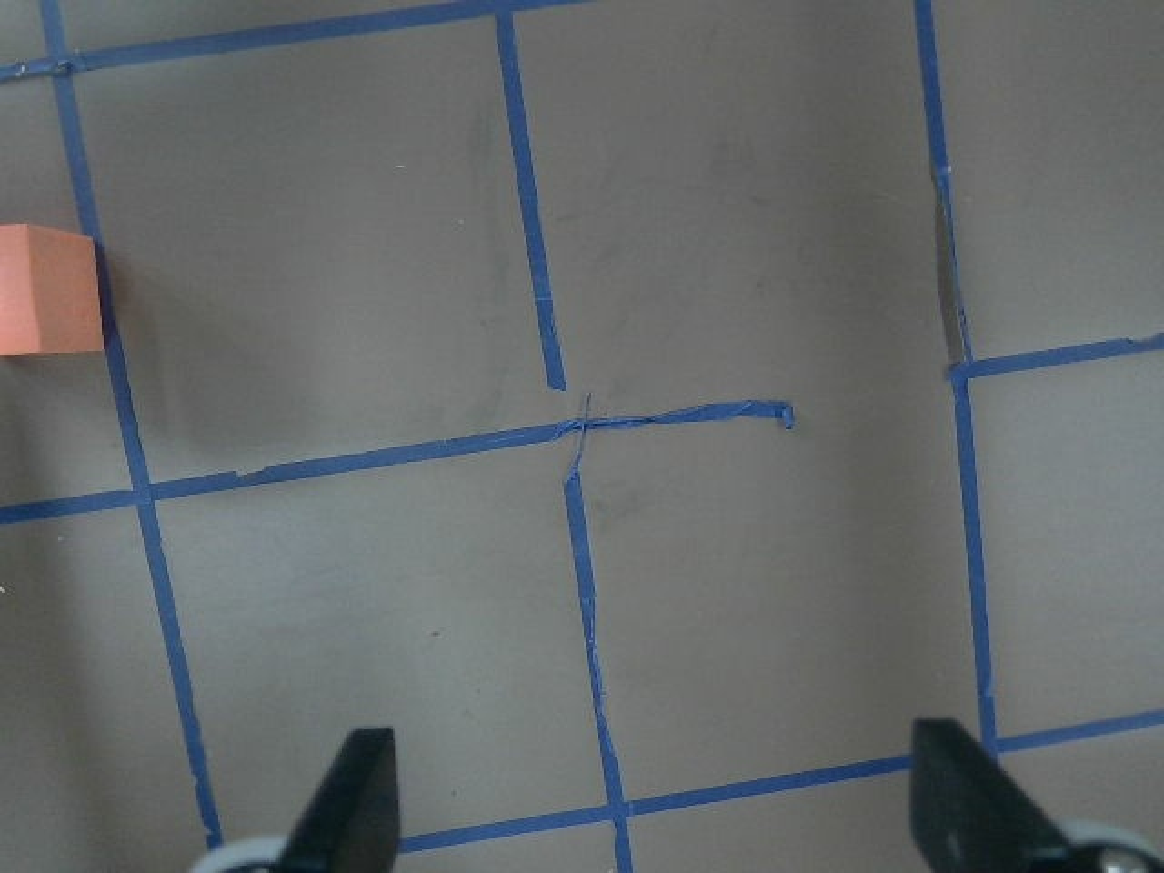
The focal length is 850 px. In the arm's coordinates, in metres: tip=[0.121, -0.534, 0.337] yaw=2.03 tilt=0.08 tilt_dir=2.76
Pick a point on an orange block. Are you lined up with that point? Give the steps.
Orange block: at (50, 304)
Where the gripper would land: (577, 509)
Gap right in the picture ≈ -0.265 m
Gap up in the picture ≈ 0.120 m
Picture right, in the arm's axes = (cos(yaw), sin(yaw)) = (cos(2.03), sin(2.03)) = (-0.443, 0.896)
Picture up, in the arm's axes = (-sin(yaw), cos(yaw)) = (-0.896, -0.443)
Move = gap right × picture right + gap up × picture up = -0.265 × (-0.443, 0.896) + 0.120 × (-0.896, -0.443) = (0.010, -0.291) m
New position = tip + move = (0.121, -0.534) + (0.010, -0.291) = (0.131, -0.825) m
Distance to move = √(0.010² + (-0.291)²) = 0.291 m
Lined up (within 0.02 m)? 0.291 ≥ 0.02, so no
